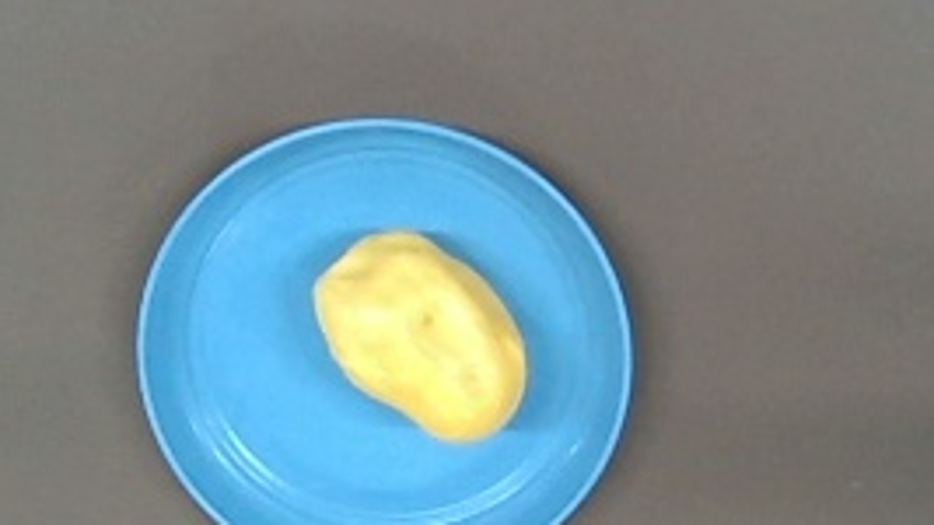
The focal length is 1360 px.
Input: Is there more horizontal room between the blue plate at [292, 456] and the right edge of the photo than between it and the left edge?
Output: Yes.
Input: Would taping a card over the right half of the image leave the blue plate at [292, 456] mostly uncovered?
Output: Yes.
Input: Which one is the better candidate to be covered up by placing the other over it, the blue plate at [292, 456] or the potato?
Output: The potato.
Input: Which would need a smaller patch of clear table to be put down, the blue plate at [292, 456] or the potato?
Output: The potato.
